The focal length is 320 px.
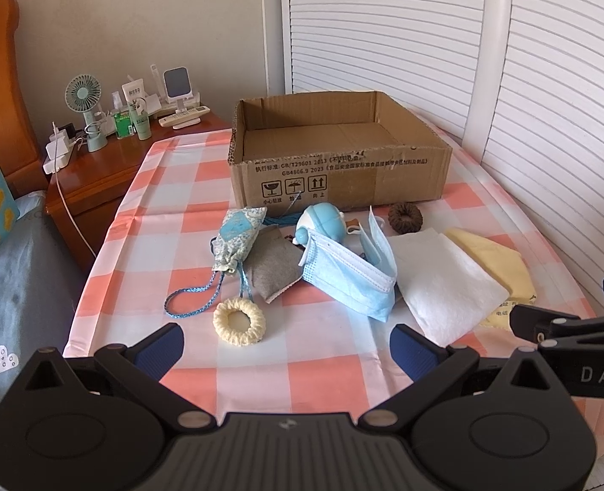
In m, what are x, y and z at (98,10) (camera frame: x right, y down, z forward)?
(-0.589, -0.705, 0.594)

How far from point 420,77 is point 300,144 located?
0.355 metres

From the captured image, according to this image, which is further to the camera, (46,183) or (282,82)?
(282,82)

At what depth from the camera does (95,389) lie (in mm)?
76

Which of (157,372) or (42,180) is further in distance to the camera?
(42,180)

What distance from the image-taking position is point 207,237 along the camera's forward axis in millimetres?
347

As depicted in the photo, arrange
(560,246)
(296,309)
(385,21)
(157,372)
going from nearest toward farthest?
(157,372) < (296,309) < (560,246) < (385,21)

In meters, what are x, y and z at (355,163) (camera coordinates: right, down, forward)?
(0.057, -0.087, 0.327)

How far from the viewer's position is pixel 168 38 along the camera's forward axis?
0.781m

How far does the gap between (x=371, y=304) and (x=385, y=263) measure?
0.113 ft

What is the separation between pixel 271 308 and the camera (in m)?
0.277

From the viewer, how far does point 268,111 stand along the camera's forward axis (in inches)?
20.10

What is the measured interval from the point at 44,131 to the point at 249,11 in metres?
0.785

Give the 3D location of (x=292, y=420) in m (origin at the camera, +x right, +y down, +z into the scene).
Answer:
(-0.002, 0.037, 0.059)

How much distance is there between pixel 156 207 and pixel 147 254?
88 mm

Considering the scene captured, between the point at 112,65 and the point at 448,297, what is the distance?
3.438 ft

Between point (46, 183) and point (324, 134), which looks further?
point (46, 183)

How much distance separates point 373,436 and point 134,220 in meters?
0.392

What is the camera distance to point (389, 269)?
0.752 feet

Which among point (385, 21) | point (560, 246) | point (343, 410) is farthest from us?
point (385, 21)

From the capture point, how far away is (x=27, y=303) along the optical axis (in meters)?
0.379

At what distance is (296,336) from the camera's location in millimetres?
256

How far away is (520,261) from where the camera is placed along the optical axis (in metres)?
0.266
